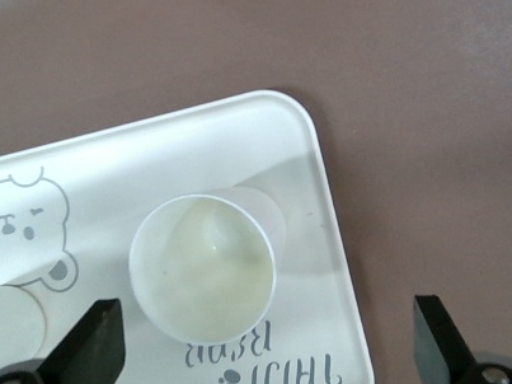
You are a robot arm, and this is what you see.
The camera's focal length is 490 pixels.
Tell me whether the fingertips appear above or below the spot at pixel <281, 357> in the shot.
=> In the shot, the fingertips are above the spot at pixel <281, 357>.
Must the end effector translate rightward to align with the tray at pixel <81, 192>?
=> No.
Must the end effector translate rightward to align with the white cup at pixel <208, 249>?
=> No.
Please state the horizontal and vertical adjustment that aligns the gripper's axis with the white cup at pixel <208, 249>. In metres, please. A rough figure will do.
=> It's 0.05 metres left and 0.04 metres down.
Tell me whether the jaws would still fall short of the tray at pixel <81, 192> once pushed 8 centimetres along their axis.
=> Yes.
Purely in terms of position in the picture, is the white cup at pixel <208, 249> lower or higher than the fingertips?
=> The white cup at pixel <208, 249> is higher in the picture.
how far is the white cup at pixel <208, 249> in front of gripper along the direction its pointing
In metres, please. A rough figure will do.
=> Around 0.17 metres to go.
